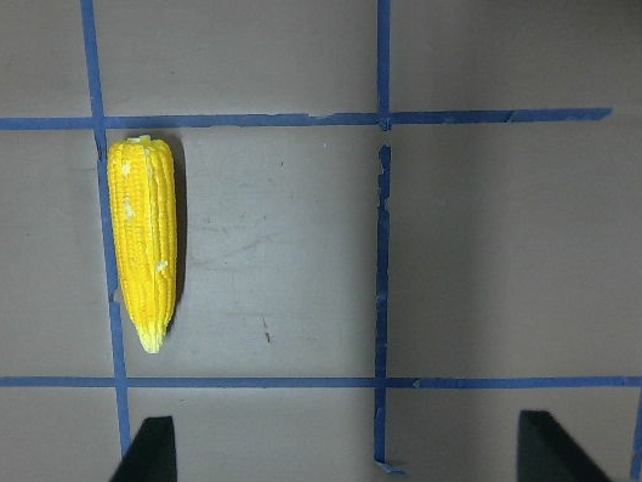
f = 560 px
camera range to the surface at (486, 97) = 46.1cm
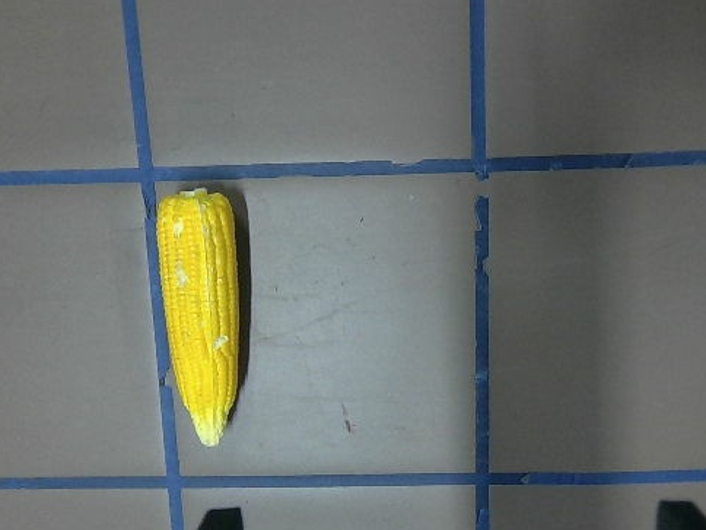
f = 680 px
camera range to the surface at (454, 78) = 46.6cm
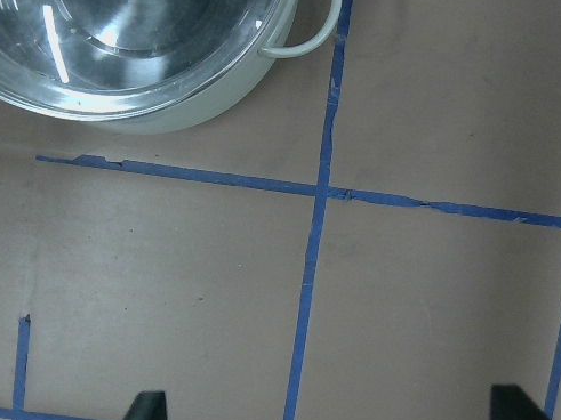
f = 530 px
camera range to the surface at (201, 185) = 46.4cm
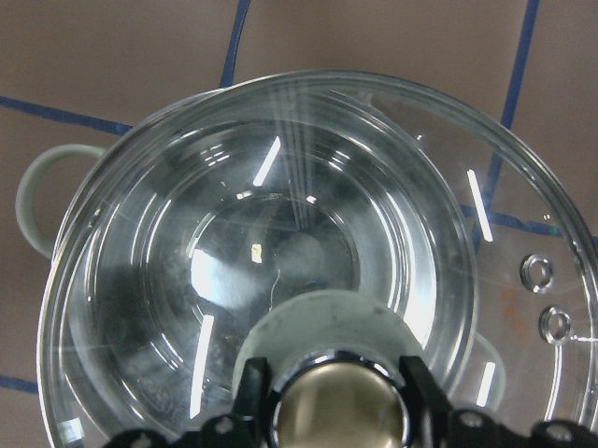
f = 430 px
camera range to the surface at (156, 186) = 20.7cm
